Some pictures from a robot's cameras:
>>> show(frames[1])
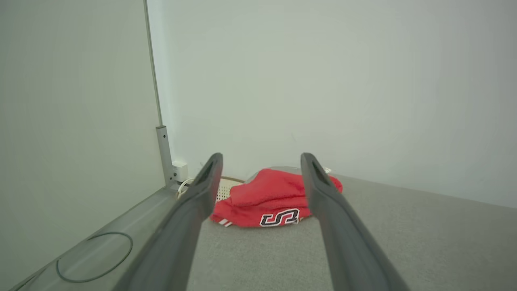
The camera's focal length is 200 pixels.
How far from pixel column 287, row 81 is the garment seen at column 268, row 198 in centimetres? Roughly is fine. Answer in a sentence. I get 46 cm.
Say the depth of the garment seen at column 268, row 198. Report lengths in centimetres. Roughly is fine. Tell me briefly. Roughly 33 cm from the viewpoint.
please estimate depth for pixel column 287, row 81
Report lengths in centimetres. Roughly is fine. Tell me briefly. Around 67 cm.
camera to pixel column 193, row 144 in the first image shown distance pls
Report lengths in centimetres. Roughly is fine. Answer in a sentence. Pixel column 193, row 144 in the first image shown sits about 93 cm away.
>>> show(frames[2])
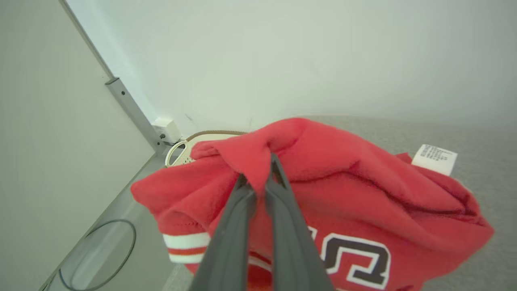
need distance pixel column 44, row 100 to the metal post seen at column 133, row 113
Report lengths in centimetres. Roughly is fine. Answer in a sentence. It comes to 23 cm.
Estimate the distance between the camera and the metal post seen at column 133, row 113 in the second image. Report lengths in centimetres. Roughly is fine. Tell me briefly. 67 cm from the camera.
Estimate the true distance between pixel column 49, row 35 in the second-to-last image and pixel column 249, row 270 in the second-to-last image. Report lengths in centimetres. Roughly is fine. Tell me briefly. 75 cm or so.
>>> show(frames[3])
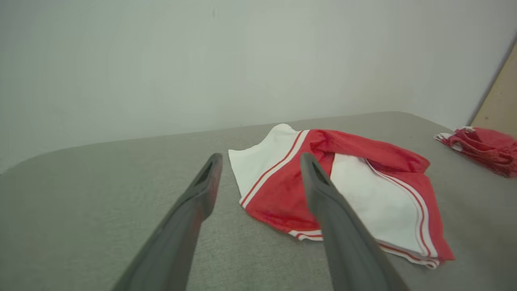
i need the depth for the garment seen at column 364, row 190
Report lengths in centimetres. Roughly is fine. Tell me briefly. 23 cm from the camera.
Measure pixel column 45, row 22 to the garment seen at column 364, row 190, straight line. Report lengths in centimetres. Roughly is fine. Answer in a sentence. It comes to 68 cm.
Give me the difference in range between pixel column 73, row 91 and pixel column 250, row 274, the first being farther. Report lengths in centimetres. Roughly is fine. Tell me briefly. by 28 cm
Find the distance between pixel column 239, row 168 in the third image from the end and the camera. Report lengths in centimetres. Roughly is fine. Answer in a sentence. The depth is 84 cm.
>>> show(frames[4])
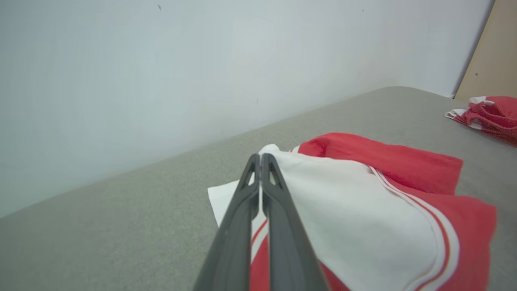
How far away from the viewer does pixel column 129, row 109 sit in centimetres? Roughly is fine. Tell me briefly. Looks like 43 cm.
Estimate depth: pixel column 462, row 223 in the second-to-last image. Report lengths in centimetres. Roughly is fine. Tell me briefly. About 25 cm from the camera.
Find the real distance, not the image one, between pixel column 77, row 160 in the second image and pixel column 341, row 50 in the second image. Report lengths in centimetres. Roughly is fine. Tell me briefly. Somewhere around 73 cm.
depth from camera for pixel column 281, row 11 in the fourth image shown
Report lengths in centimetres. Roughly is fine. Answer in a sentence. I'd estimate 48 cm.
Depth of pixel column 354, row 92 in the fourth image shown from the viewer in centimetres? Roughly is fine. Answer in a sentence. It's about 71 cm away.
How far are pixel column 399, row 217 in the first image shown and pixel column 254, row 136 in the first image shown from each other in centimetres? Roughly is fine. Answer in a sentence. My estimate is 54 cm.
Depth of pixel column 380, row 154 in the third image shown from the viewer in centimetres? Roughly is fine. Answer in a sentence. The depth is 27 cm.
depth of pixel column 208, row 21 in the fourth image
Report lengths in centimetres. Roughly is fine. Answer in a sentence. Its depth is about 42 cm.
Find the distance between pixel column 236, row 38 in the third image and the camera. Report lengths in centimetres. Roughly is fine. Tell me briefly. About 53 cm.
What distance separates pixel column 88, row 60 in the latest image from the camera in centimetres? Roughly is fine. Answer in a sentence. It's roughly 36 cm from the lens.
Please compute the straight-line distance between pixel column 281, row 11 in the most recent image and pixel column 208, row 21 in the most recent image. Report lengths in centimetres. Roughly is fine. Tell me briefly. Around 18 cm.
